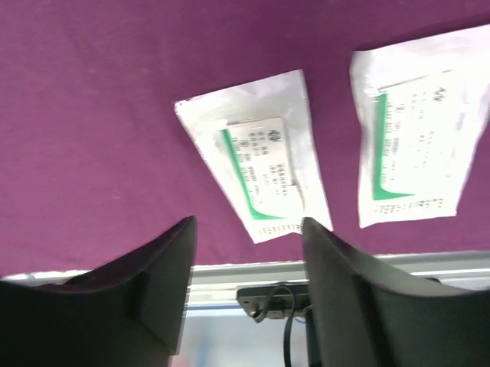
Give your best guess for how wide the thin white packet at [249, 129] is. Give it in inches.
2.4 inches

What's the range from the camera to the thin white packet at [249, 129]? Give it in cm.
15.1 centimeters

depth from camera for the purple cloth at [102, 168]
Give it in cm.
17.9 centimeters

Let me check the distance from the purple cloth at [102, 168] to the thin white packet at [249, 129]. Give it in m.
0.093 meters

